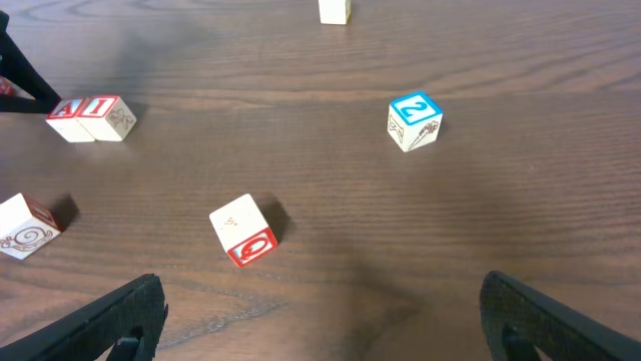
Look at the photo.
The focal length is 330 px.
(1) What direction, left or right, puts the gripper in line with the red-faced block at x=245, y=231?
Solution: Left.
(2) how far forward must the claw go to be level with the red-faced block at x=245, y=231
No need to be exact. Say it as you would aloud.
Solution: Four inches.
